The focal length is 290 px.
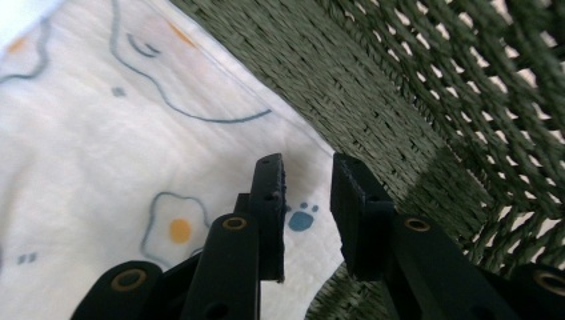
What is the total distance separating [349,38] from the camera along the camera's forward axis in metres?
0.145

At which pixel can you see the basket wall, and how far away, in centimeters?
(415, 112), 15.7 centimeters

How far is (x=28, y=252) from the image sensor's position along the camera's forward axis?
0.349ft

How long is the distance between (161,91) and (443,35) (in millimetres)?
110

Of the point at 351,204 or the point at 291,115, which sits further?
the point at 291,115

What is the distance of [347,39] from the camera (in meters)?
0.144

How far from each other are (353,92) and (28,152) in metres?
0.138

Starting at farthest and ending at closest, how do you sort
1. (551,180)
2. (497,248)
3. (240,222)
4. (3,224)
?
1. (497,248)
2. (551,180)
3. (3,224)
4. (240,222)

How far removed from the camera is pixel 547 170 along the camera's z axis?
0.124m

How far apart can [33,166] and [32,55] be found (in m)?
0.039

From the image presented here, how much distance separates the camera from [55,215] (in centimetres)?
10.7

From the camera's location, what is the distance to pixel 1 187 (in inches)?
3.97

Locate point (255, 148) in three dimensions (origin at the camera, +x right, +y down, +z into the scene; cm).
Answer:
(-1.2, -0.5, 12.4)

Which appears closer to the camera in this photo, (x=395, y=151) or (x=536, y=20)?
(x=536, y=20)

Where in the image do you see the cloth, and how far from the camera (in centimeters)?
[100, 134], 10.8 centimeters

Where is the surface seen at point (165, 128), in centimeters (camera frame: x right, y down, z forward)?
(-4.6, -1.2, 11.4)

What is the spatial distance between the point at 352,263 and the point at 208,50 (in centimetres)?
9.5

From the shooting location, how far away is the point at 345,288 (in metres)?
0.150

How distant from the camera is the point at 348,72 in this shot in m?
0.146
